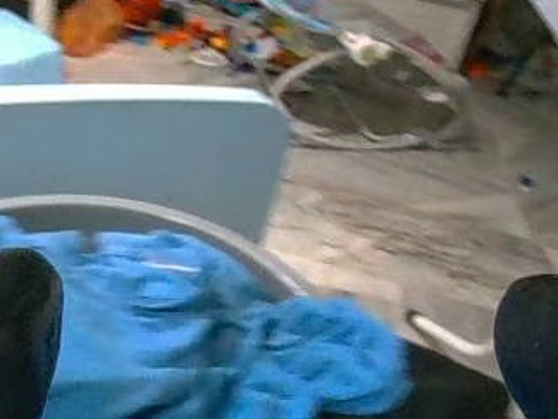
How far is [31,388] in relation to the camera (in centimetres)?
8.9

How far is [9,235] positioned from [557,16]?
1.821 ft

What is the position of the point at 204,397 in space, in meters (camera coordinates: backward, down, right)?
(-0.294, 0.080, -0.032)

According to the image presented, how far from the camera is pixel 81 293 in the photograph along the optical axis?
0.977 ft

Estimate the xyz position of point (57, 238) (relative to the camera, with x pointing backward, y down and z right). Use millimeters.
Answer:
(-334, 14, -107)

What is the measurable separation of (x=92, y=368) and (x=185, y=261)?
9.6 centimetres

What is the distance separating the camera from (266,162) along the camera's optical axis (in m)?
0.581

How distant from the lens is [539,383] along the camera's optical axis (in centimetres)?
9.5

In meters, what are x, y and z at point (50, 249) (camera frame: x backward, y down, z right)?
(-0.321, 0.018, -0.106)

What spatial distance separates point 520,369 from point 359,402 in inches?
10.33

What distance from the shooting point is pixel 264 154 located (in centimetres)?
57.7

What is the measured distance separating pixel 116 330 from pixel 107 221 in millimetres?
221

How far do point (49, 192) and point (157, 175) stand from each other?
83 mm

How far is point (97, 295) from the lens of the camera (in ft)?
0.988

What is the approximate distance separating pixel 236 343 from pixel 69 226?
203mm

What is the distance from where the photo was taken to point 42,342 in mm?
92

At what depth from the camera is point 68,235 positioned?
0.342 m

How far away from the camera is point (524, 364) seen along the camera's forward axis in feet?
0.327
